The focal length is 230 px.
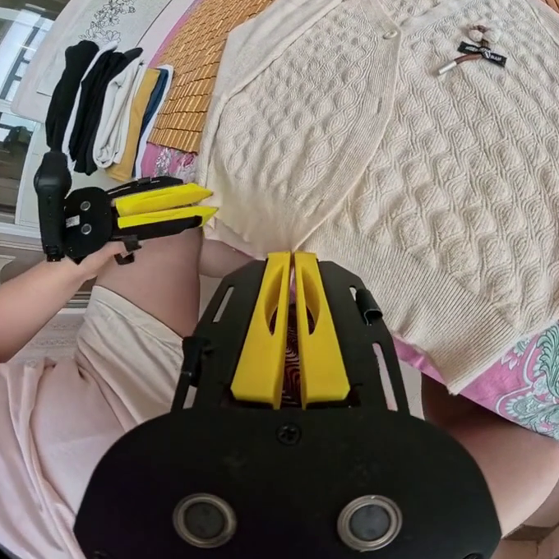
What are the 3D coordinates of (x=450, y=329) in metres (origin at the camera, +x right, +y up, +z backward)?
(0.129, -0.041, -0.145)

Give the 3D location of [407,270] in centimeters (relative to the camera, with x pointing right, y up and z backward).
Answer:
(9.8, 0.5, -16.1)

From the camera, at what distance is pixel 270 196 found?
234mm

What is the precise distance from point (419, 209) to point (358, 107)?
12.3 centimetres

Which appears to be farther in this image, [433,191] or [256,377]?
[433,191]

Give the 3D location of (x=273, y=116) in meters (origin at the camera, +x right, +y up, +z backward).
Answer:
(-0.009, 0.198, -0.237)

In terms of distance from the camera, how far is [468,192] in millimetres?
132

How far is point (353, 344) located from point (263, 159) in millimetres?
236

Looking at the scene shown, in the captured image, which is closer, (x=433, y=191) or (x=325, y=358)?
(x=325, y=358)

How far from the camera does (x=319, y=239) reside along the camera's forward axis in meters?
0.20

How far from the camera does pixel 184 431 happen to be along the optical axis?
0.05 metres

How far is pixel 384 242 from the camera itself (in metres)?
0.17

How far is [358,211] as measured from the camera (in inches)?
7.10

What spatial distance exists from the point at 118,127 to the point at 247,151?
42.0cm

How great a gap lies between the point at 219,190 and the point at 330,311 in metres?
0.26

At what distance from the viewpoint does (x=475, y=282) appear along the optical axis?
0.13 m

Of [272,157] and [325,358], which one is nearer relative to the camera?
[325,358]

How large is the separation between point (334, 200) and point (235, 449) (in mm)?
192

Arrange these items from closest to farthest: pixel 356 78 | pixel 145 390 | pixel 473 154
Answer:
pixel 473 154
pixel 356 78
pixel 145 390

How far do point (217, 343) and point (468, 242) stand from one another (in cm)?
17.4

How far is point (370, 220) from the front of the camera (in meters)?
0.17

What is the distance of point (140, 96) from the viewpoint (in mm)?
385

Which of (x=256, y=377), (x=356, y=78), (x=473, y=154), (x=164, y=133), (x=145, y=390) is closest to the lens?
(x=256, y=377)
